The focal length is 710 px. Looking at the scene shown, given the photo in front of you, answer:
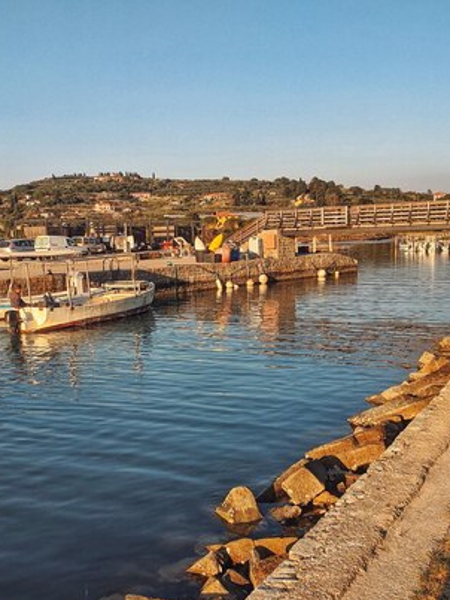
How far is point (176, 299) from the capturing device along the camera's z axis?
46469 mm

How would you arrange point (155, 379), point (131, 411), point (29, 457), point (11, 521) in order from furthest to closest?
point (155, 379) > point (131, 411) > point (29, 457) > point (11, 521)

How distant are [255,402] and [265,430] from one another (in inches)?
105

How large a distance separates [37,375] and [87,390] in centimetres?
286

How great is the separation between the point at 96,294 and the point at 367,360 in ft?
53.4

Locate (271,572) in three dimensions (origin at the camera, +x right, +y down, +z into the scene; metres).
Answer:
(0.43, 2.48, 6.32)

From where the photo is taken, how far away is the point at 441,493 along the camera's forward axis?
24.7 feet

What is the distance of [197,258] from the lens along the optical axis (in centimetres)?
5739

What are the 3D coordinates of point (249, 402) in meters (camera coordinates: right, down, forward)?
(0.62, 2.60, 17.89)

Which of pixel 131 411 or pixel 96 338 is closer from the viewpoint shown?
pixel 131 411

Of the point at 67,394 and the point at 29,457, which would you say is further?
the point at 67,394

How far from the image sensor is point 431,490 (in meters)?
7.67

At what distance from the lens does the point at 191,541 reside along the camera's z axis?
31.3 ft

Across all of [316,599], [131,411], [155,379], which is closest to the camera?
[316,599]

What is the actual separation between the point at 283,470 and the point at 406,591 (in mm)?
7235

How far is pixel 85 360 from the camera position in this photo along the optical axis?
24.6m

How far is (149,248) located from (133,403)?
54.5 metres

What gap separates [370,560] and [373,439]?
18.6ft

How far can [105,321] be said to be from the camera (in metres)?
34.2

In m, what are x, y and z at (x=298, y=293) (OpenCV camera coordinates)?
(5.14, -0.43, 49.93)

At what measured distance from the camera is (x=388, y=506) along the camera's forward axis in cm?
724

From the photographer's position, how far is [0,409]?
57.5 ft

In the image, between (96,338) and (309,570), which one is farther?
(96,338)
